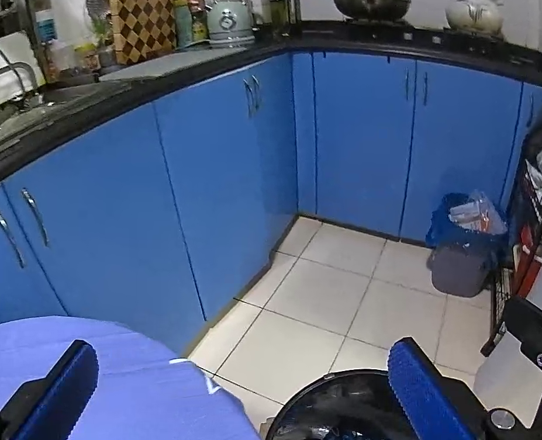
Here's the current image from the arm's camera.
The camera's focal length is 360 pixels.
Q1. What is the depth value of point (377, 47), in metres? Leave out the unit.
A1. 1.081

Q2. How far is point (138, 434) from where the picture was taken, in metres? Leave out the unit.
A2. 0.269

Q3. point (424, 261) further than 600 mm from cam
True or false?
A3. true

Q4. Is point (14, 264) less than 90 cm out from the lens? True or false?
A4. true

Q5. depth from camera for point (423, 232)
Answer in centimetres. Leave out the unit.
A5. 136.2

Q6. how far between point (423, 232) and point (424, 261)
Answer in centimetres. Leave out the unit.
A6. 11.4

